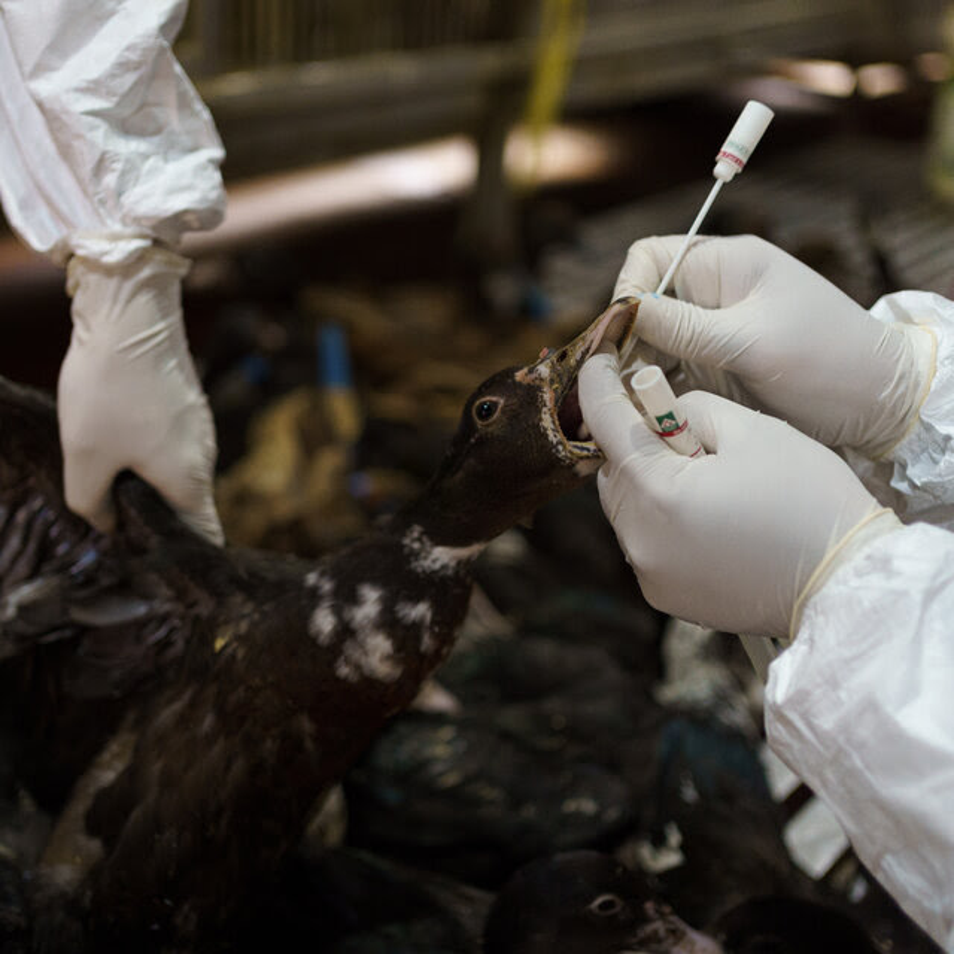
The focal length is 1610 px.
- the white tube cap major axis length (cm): 3
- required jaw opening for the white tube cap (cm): 1
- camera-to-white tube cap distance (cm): 64
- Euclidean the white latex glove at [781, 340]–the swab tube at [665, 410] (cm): 7
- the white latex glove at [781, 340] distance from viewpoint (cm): 63
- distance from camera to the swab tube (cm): 60
